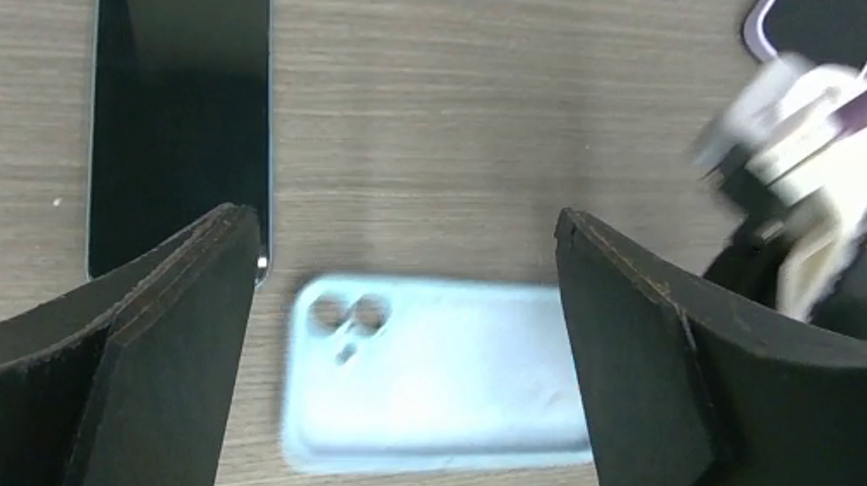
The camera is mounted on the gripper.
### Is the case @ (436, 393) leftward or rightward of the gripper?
Right.

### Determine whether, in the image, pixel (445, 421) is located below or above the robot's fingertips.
Below.

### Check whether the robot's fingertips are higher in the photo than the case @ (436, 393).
Yes.

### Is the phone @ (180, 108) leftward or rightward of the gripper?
Left.

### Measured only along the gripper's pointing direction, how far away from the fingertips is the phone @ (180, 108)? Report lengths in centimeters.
10.8 centimeters.

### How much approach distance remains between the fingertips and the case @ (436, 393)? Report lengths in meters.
0.026 meters.

